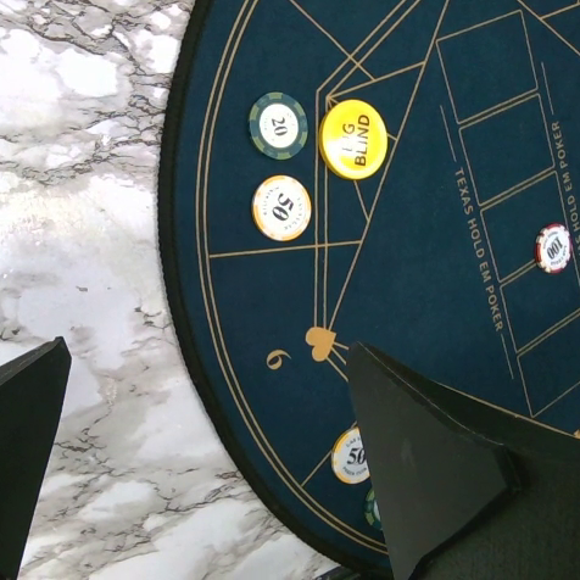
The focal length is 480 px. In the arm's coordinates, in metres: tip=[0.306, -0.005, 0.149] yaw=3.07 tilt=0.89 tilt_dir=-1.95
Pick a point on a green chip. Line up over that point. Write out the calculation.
Green chip: pixel (277, 117)
Where the gripper would land: (131, 317)
Offset right in the image ≈ 0.087 m
Offset up in the image ≈ 0.121 m
Image right, in the arm's axes = (cos(yaw), sin(yaw)) = (cos(3.07), sin(3.07)) = (-0.997, 0.072)
Image up, in the arm's axes = (-sin(yaw), cos(yaw)) = (-0.072, -0.997)
Move = offset right × image right + offset up × image up = 0.087 × (-0.997, 0.072) + 0.121 × (-0.072, -0.997) = (-0.095, -0.114) m
New position = tip + move = (0.306, -0.005) + (-0.095, -0.114) = (0.211, -0.119) m
Length of the move = √((-0.095)² + (-0.114)²) = 0.148 m
Lined up already (within 0.02 m)? 0.148 ≥ 0.02, so no
